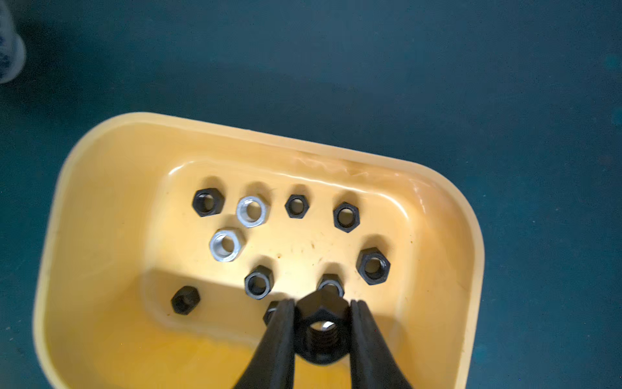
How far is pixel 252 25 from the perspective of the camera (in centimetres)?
19.9

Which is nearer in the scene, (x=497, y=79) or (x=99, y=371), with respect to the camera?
(x=99, y=371)

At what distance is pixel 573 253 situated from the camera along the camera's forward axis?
185 mm

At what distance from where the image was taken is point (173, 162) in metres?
0.183

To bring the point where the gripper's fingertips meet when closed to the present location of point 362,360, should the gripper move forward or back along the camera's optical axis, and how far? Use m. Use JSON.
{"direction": "back", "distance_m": 0.031}

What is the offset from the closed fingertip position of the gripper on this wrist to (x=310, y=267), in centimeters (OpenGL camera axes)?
(-0.4, -1.1, -9.3)

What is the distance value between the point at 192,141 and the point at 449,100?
215mm

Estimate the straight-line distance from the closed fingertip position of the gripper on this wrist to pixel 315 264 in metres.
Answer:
0.093

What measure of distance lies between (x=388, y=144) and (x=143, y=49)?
0.785 ft

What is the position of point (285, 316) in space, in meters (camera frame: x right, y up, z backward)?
(-0.011, -0.043, -0.081)

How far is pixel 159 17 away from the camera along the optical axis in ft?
0.662

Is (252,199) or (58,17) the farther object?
(58,17)

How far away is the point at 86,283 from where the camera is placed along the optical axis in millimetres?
137

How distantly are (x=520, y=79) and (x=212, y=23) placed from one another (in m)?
0.280

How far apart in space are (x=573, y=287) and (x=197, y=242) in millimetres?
324

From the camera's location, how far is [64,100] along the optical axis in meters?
0.202

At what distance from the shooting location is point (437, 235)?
166 mm

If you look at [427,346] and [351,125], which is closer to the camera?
[427,346]

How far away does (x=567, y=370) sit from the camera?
7.17 inches

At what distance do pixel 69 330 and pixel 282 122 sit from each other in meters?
0.189

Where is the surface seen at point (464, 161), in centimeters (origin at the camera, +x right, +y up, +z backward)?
(13.1, 2.4, -19.0)

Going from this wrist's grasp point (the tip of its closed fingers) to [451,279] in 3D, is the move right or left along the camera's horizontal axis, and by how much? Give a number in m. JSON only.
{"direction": "right", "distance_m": 0.091}

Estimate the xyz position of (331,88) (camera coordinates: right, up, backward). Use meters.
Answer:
(0.016, 0.086, -0.195)

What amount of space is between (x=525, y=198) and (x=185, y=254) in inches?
11.76

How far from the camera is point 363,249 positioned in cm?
18.7
